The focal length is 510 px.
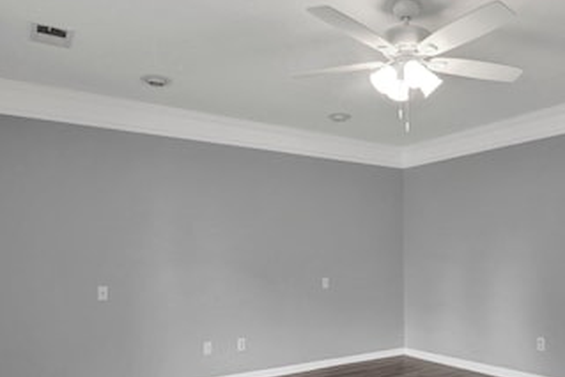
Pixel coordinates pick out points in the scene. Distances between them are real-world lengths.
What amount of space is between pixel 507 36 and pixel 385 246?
341 cm

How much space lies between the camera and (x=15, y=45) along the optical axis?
3.81 m

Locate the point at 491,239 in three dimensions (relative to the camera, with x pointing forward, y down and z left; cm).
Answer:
(493, 52, -218)

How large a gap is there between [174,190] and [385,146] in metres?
2.49

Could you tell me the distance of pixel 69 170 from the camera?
470 centimetres

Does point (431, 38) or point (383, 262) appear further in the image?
point (383, 262)

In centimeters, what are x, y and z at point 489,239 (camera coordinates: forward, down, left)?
(495, 52, -217)

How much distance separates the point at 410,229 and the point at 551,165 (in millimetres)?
2061

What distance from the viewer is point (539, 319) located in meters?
4.30

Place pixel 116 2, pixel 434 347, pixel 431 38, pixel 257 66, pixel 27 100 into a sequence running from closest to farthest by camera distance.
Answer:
1. pixel 431 38
2. pixel 116 2
3. pixel 257 66
4. pixel 27 100
5. pixel 434 347

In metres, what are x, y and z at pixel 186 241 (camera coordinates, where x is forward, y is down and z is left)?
(4.99, 0.52, 0.84)

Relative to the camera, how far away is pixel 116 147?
16.0 ft

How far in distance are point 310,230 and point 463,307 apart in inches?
74.1

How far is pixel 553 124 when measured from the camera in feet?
14.4

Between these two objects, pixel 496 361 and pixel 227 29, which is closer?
pixel 227 29

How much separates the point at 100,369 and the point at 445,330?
11.3ft

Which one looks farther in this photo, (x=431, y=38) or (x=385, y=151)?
(x=385, y=151)

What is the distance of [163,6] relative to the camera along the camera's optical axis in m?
3.09

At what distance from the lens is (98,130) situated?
4.84m

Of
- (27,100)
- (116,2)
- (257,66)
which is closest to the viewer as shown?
(116,2)

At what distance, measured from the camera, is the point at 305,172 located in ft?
18.5

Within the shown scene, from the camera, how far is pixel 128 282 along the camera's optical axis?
473cm

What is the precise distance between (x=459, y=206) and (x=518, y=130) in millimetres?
1067
